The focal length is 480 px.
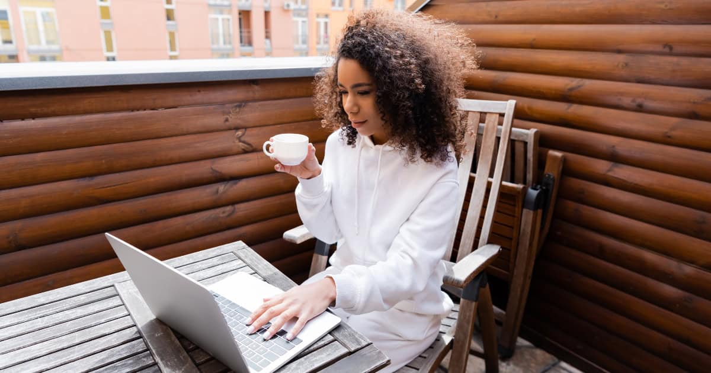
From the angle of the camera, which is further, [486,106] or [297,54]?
[297,54]

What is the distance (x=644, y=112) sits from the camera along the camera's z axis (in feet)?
6.18

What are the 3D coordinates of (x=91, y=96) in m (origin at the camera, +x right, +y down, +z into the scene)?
(-0.98, -0.33, 1.80)

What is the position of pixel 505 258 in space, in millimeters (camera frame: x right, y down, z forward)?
(717, 345, 2316)

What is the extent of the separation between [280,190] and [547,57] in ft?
4.58

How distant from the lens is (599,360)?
2189 mm

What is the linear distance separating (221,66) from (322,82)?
64cm

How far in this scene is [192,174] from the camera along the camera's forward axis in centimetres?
211

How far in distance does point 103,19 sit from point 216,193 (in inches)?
40.3

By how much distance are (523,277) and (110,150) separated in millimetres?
1824

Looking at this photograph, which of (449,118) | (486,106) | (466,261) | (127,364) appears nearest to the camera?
(127,364)

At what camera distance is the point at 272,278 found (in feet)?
4.20

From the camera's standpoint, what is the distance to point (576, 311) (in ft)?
7.32

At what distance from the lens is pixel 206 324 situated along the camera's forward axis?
2.96 feet

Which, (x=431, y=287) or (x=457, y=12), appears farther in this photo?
(x=457, y=12)

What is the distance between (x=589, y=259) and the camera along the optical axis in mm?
2145

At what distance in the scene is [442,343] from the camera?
5.14 ft

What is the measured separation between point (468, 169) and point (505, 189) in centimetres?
23

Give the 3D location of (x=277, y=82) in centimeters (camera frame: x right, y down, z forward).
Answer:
(-36, -49, 226)

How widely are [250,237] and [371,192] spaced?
1.07 metres

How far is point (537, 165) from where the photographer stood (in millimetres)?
2168

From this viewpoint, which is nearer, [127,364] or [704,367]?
[127,364]

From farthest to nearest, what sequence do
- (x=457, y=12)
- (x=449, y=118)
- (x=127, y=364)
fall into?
(x=457, y=12), (x=449, y=118), (x=127, y=364)
